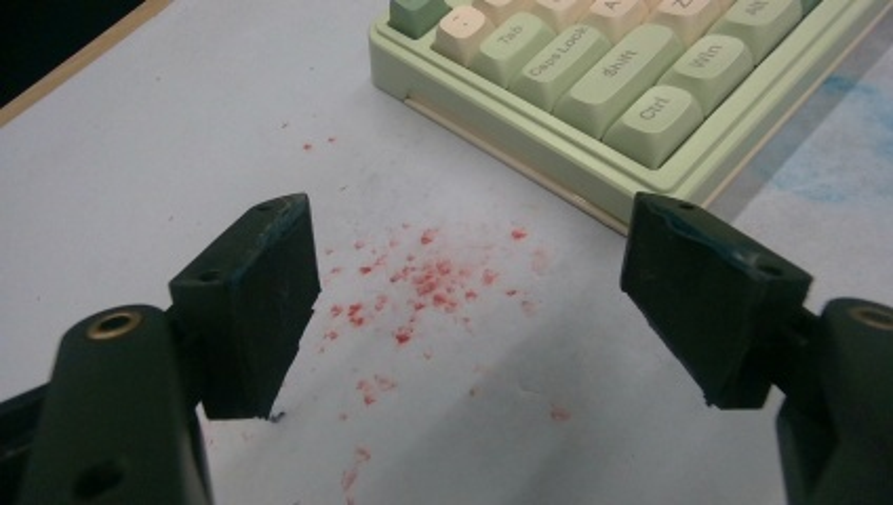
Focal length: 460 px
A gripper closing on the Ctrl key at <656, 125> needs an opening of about 23 mm.
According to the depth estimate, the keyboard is 132 mm from the camera.
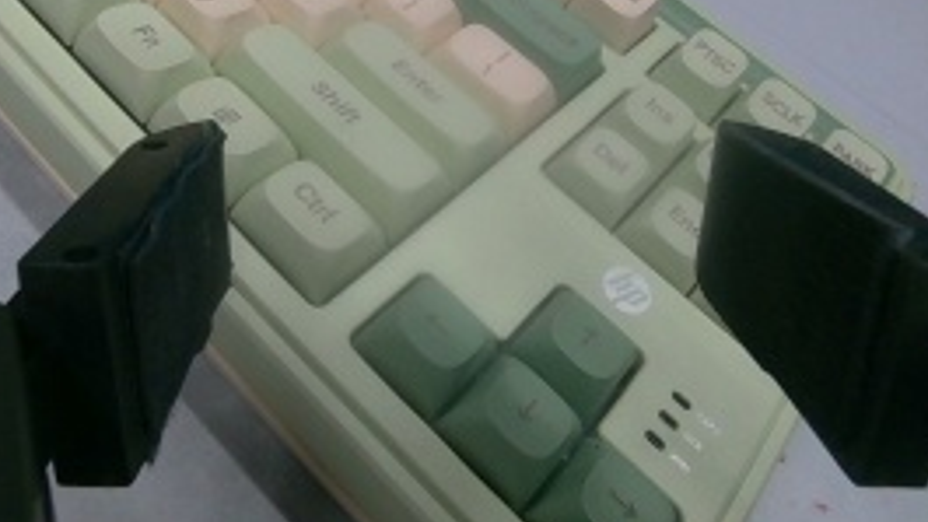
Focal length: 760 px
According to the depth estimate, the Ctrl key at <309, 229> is 128 mm from the camera.
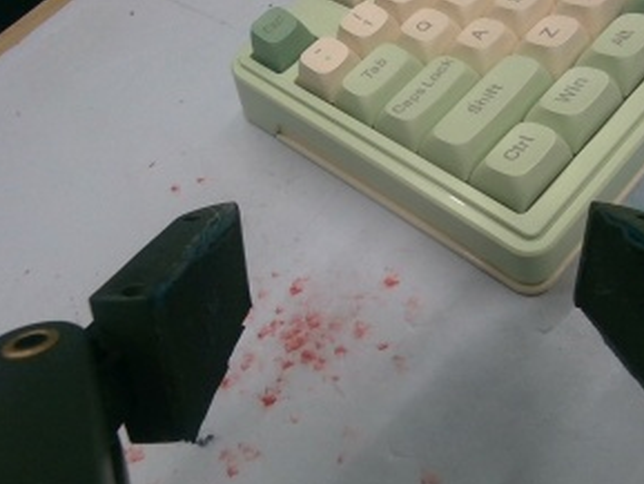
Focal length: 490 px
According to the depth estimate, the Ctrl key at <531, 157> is 123 mm from the camera.
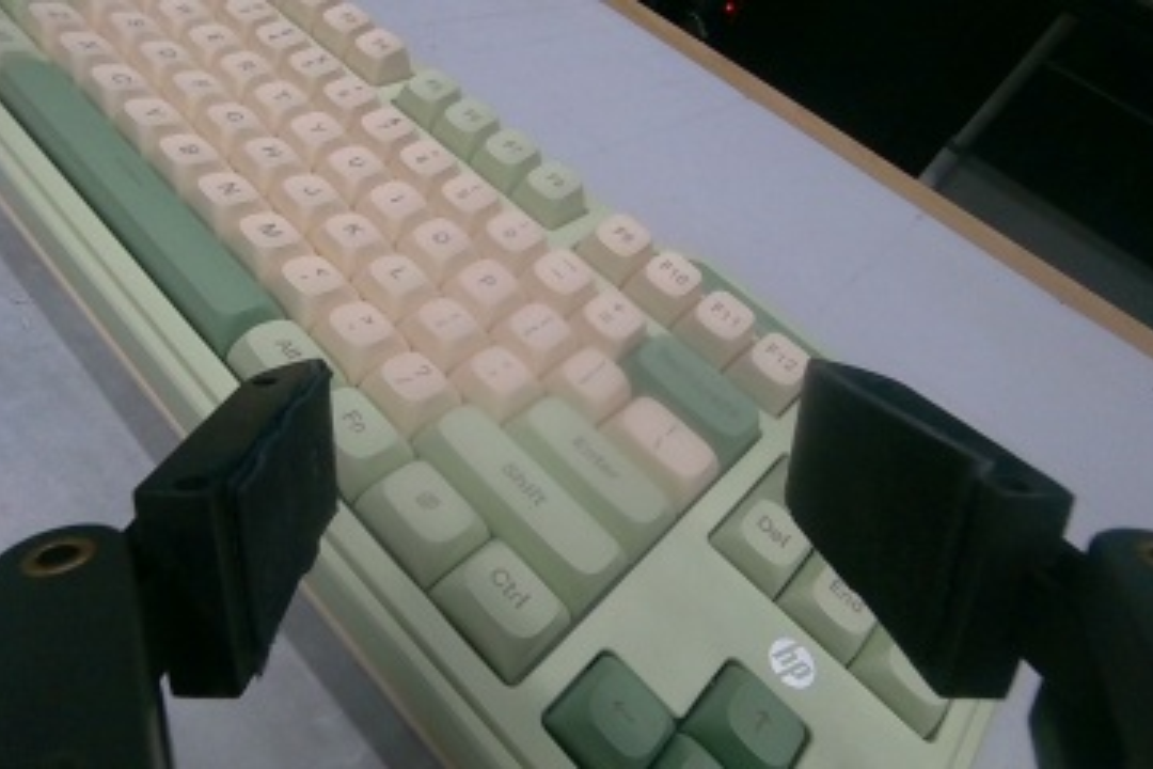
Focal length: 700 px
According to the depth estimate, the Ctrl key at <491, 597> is 129 mm from the camera.
